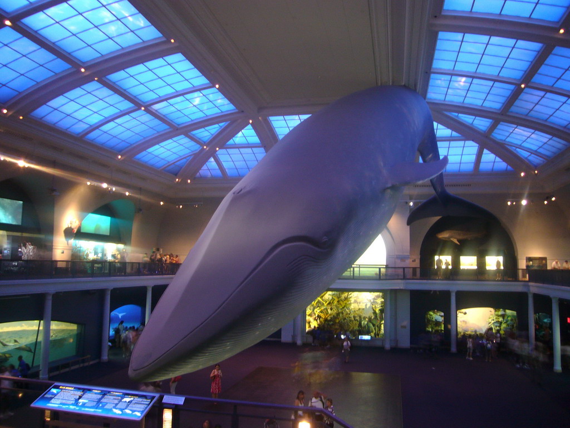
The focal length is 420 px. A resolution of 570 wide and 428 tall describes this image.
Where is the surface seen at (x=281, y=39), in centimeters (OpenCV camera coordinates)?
(-12, -561, 1341)

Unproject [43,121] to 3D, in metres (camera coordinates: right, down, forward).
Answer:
(-10.94, -4.19, 18.84)

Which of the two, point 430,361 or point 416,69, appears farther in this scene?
point 430,361

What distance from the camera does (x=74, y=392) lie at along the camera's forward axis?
4402 mm

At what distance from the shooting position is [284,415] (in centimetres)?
1184

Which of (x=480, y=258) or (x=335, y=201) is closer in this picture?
(x=335, y=201)

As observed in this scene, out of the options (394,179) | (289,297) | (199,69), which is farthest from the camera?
(199,69)

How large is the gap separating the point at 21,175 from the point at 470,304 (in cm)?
2609

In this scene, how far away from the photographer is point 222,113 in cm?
2227

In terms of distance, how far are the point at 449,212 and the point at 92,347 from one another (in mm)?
19832

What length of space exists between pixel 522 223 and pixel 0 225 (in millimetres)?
30006

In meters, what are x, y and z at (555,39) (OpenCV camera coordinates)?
(8.44, -5.42, 12.98)

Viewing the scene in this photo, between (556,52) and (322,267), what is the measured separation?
51.3ft

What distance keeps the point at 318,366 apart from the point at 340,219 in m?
18.5

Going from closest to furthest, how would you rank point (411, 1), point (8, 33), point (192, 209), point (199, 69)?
point (411, 1)
point (8, 33)
point (199, 69)
point (192, 209)

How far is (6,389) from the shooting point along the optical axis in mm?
4645

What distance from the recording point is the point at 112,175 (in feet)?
81.1

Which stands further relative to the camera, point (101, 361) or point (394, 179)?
point (101, 361)

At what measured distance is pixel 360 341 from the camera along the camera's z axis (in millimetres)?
25812

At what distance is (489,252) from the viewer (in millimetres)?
28281

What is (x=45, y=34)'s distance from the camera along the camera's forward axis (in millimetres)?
13938

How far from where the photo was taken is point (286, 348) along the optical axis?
79.8 feet

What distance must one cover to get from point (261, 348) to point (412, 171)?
894 inches
